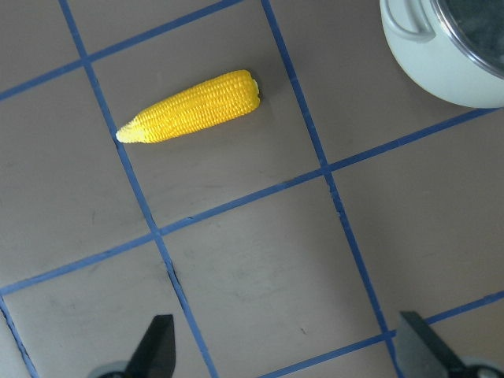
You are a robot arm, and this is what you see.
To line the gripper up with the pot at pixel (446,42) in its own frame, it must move 172 millimeters up.
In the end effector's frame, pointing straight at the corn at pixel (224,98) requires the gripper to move up.
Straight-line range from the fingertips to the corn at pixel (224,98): 308 millimeters.
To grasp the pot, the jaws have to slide right.
